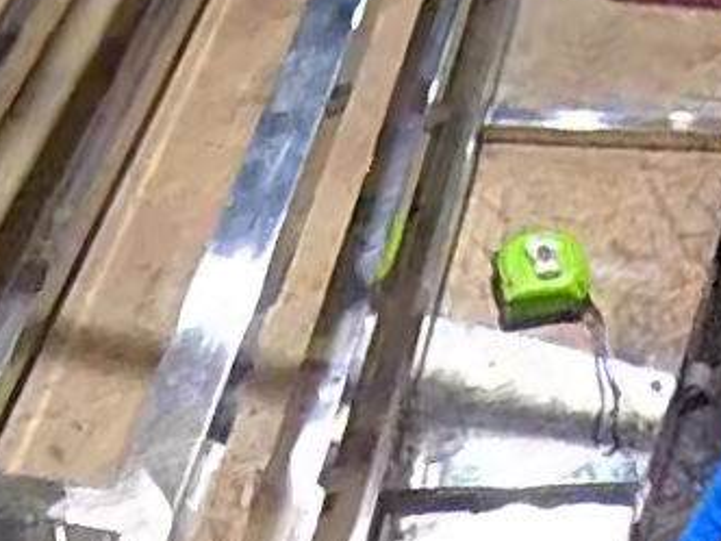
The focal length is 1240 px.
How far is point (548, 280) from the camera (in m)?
0.87
